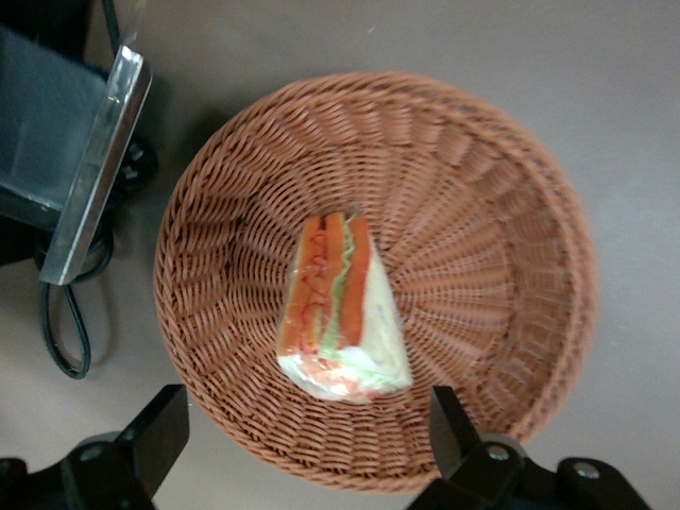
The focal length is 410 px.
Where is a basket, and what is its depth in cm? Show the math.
Position in the image: (499, 213)
Opposite edges: (176, 368), (570, 189)
Size in the image = √((570 − 176)² + (368 − 189)²) = 433 px
Actual size ≈ 28.9 cm
Distance = focal length × actual size / size in the image = 410 × 28.9 / 433 = 27.4 cm
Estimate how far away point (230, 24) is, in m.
0.292
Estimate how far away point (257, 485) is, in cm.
38.6
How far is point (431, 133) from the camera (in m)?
0.261
